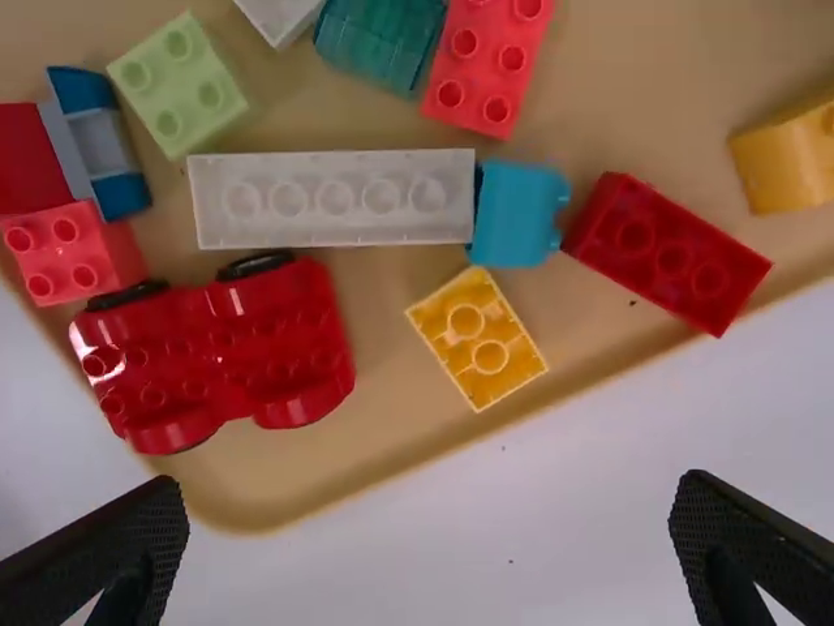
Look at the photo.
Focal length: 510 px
Prompt: If you nudge a selection box from the long white block @ 335,198 to the dark red block @ 666,252 on this image using arrow keys, do you press right or left?
Response: right

Prompt: If the photo were cut along a vertical line running between the dark red block @ 666,252 and the yellow block @ 477,339, which piece would hold the yellow block @ 477,339, the left or right one?
Response: left

Prompt: Suppose someone exchanges the positions of the long white block @ 335,198 and the yellow block @ 477,339; where would the long white block @ 335,198 sit relative to the yellow block @ 477,339 in the photo, left or right?
Response: right

Prompt: If you cropped rows off the top of the photo one at a time, which of the yellow block @ 477,339 or the long white block @ 335,198 would disappear first?
Response: the long white block

